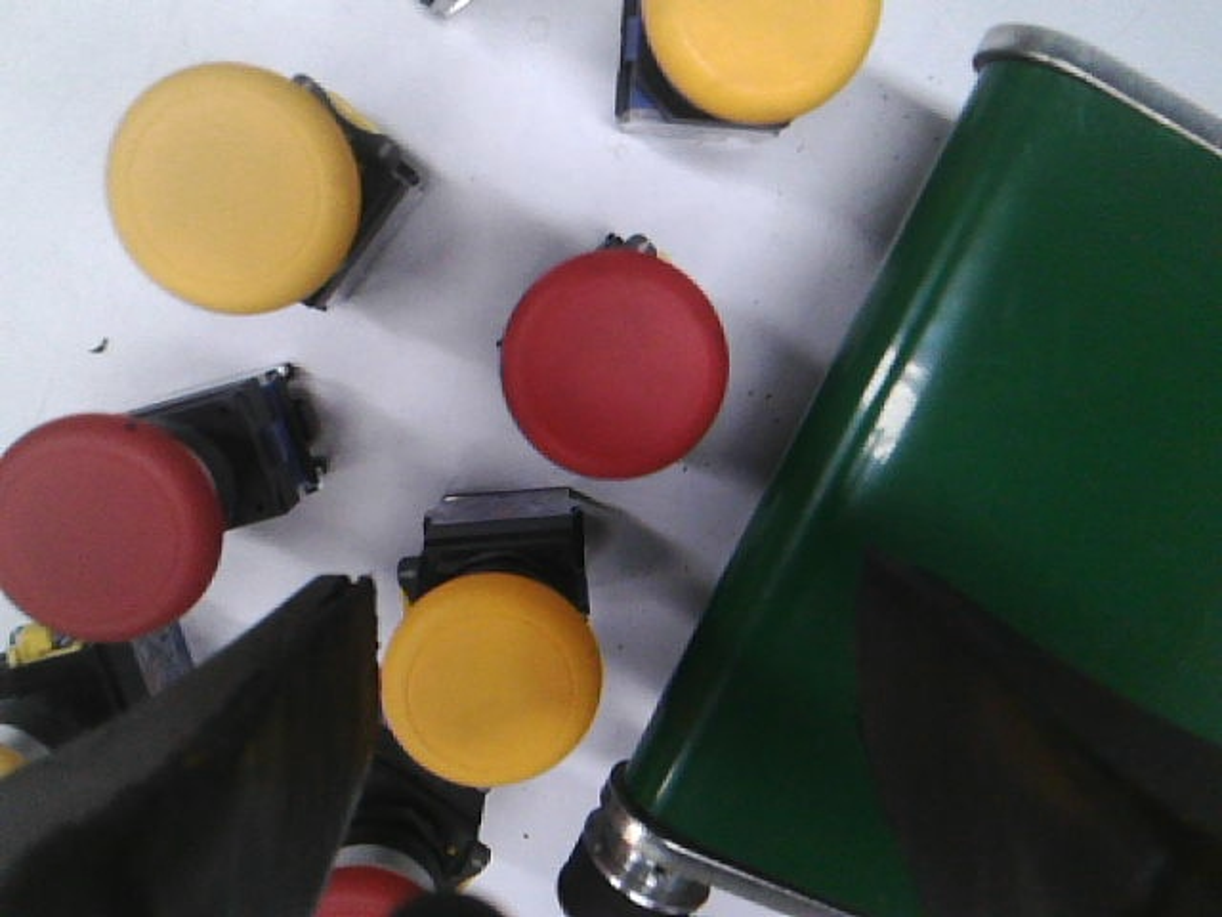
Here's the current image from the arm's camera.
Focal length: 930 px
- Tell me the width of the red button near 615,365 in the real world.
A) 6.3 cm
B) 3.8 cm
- B) 3.8 cm
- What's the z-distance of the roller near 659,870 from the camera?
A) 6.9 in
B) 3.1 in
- A) 6.9 in
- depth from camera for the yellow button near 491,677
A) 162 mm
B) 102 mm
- A) 162 mm
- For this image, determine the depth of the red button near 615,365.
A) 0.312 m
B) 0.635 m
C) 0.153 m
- C) 0.153 m
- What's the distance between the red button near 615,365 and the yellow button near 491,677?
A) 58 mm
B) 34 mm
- A) 58 mm
